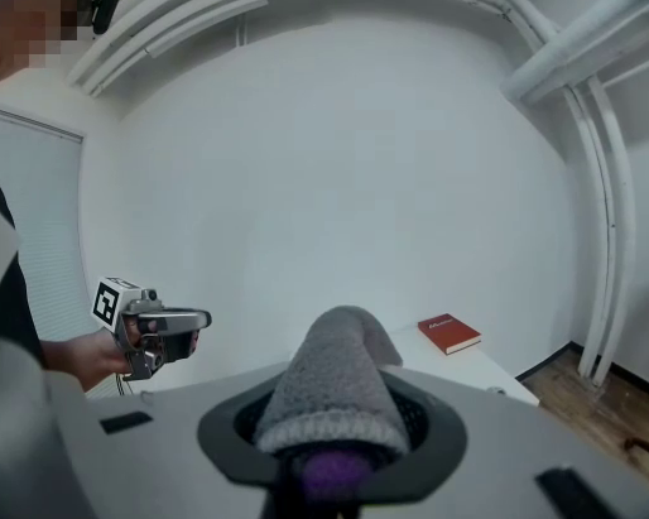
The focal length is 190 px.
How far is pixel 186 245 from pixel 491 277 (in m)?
1.632

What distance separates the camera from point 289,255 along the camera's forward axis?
86.9 cm

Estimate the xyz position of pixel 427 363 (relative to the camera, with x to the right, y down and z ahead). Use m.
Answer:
(0.372, 0.376, 0.581)

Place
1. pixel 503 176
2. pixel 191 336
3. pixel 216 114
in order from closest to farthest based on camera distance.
pixel 191 336 < pixel 503 176 < pixel 216 114

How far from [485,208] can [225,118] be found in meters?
1.432

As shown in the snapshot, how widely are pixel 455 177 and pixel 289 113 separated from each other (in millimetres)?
864

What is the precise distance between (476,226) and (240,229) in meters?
1.159

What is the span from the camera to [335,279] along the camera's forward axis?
2.830 feet

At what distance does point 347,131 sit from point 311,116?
0.195 m

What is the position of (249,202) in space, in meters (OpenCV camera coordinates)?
(-0.356, -0.270, 0.863)

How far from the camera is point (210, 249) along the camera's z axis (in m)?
0.899

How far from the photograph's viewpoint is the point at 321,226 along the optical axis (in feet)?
2.780

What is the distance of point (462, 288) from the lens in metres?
0.813

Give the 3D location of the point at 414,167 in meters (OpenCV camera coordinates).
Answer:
(0.414, -0.435, 0.790)

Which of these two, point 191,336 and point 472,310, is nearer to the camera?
point 191,336

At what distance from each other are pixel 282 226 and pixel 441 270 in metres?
0.779

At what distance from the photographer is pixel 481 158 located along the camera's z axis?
2.455 feet

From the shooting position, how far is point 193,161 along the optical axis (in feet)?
2.857

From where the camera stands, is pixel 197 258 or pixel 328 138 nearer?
pixel 328 138

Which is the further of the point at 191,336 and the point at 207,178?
the point at 207,178

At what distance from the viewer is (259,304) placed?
89.9cm

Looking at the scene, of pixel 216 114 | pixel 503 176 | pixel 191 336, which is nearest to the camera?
pixel 191 336

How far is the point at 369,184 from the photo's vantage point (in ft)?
2.674
